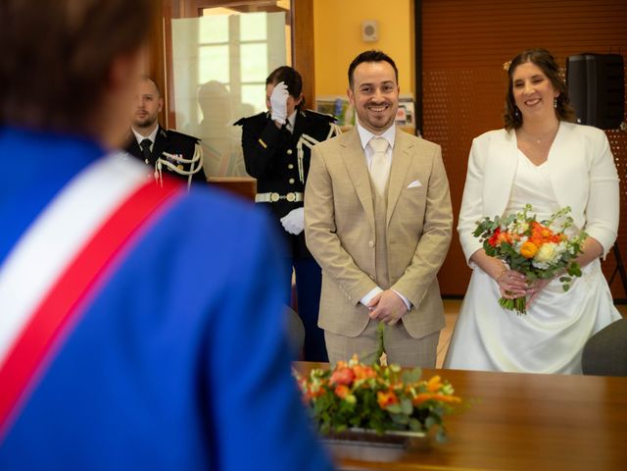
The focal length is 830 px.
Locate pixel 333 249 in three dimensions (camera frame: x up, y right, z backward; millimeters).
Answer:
(-55, 78, -3240)

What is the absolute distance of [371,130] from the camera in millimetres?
3381

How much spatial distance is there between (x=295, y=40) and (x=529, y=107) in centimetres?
295

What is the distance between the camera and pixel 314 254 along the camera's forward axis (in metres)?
3.30

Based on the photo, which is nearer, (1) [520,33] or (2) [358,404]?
(2) [358,404]

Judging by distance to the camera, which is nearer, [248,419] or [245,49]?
[248,419]

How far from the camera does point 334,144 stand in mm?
3389

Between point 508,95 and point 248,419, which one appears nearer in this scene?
point 248,419

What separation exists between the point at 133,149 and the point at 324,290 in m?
1.82

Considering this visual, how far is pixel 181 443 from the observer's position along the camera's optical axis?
24.1 inches

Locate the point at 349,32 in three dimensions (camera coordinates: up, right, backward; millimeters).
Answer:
(1629, 288, -6688)

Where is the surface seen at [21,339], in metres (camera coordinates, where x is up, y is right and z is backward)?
(-0.08, -0.21, -0.61)

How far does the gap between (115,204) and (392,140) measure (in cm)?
282

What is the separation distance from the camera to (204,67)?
616cm

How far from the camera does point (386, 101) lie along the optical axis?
3.37 m

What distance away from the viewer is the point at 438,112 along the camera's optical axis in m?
7.32

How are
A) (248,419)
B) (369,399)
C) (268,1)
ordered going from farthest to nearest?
(268,1), (369,399), (248,419)

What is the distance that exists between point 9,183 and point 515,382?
2.01m

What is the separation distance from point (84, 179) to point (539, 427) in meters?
1.63

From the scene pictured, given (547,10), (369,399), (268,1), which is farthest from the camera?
(547,10)

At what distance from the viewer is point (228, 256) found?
0.61 m

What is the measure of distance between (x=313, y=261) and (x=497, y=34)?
381cm

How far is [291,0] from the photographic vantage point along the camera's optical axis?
19.8 feet
